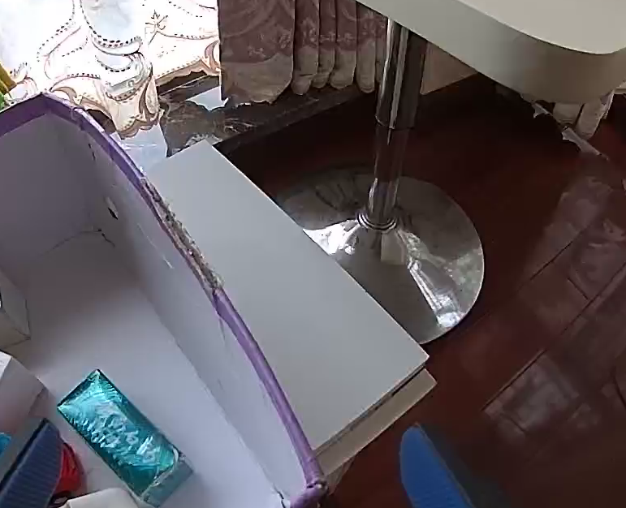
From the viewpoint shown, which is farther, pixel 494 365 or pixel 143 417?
pixel 494 365

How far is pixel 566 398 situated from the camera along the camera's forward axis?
0.812 meters

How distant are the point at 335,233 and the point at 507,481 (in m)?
0.540

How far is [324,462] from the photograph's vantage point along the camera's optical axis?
0.842 feet

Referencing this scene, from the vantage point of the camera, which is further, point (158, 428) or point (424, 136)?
point (424, 136)

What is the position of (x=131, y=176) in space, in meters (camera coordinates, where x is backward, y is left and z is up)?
(-0.202, 0.076, 0.034)

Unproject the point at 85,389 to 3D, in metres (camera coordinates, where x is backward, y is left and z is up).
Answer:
(-0.227, 0.113, -0.068)

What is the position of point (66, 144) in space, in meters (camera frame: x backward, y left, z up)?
(-0.253, 0.137, 0.065)

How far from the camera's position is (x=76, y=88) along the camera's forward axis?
83.1 cm

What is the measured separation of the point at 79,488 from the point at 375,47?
1009 mm

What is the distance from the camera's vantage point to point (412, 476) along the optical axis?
0.338 feet

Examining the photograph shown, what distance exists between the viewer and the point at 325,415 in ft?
0.852

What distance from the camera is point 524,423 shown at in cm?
78.4

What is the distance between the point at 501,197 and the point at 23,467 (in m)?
1.149

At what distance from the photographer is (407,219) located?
37.57 inches

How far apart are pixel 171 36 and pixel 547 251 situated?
2.984ft

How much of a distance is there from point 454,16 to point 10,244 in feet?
0.930

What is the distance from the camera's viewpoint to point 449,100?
1225mm

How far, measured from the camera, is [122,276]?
296 mm

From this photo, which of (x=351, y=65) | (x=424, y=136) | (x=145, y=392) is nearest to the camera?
(x=145, y=392)

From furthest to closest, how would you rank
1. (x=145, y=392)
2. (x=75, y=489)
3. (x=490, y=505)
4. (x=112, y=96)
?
(x=112, y=96)
(x=145, y=392)
(x=75, y=489)
(x=490, y=505)

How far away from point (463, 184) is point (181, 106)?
65.1 centimetres

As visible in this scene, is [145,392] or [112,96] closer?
[145,392]
